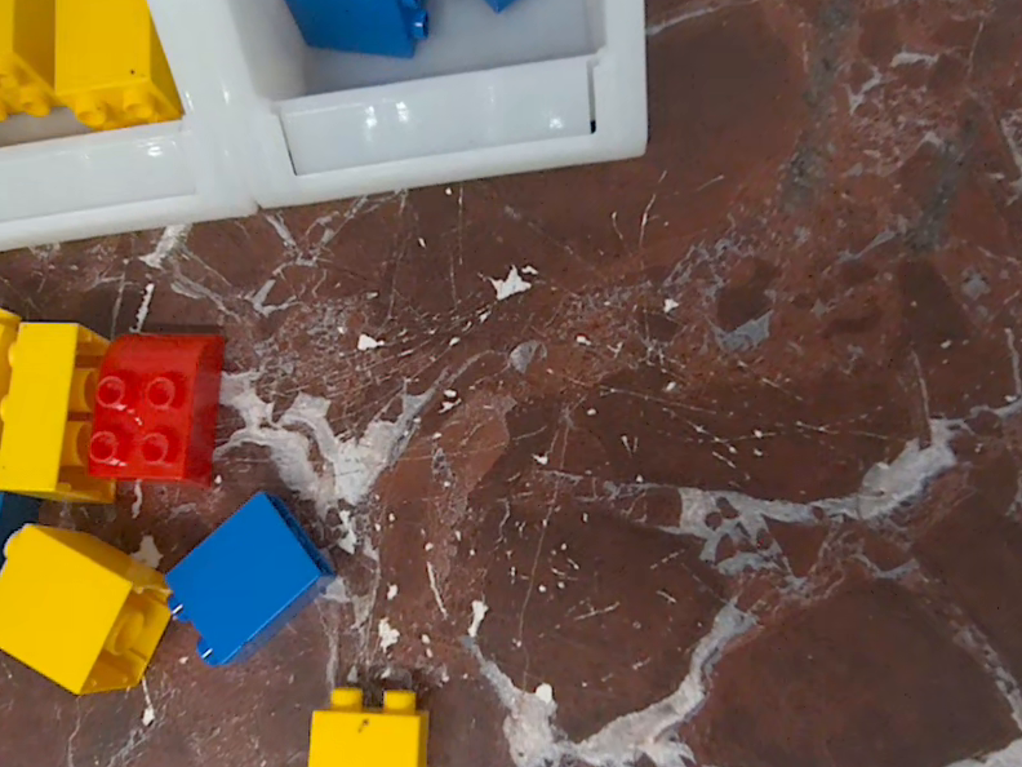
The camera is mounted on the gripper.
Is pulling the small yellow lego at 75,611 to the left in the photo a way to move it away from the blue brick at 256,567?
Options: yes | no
yes
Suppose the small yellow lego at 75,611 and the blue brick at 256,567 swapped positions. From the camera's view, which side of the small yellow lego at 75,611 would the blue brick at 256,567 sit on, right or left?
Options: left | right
left
